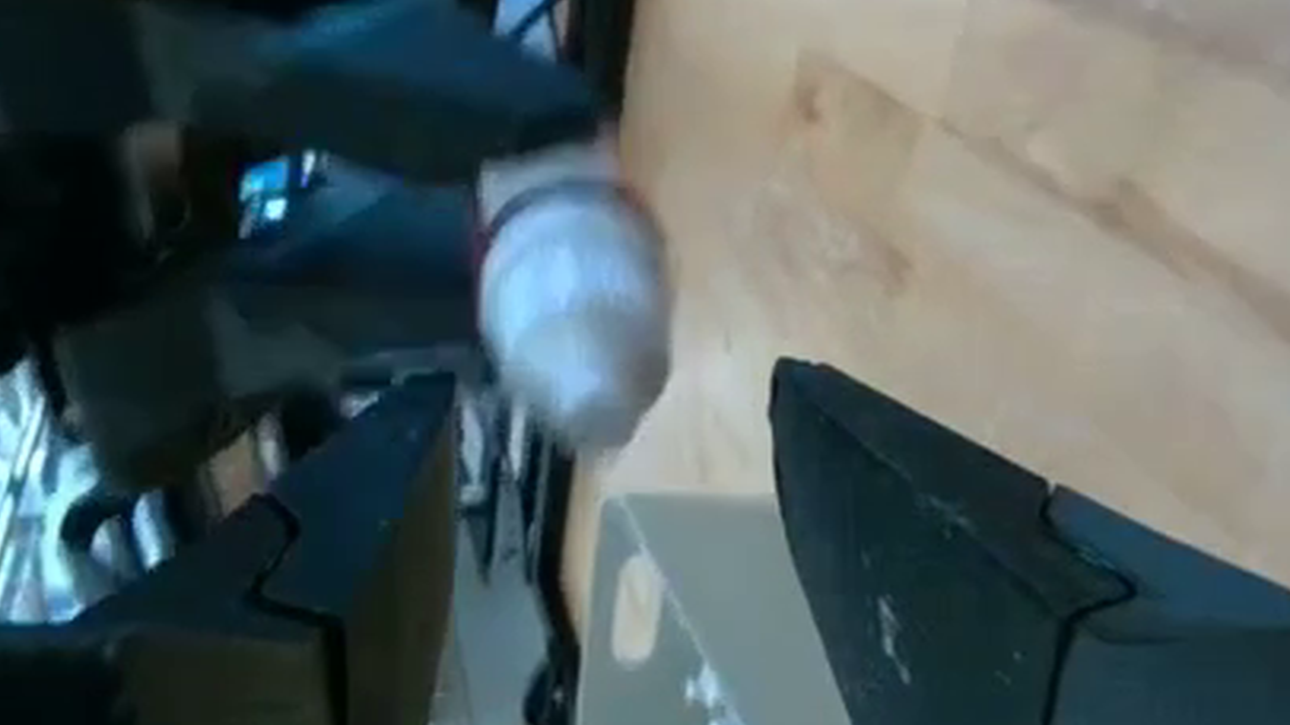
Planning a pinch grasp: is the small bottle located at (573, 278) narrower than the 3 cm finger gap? Yes.
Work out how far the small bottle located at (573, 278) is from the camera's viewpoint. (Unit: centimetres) 9.5 cm.
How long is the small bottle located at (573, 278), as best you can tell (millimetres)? 31 mm.
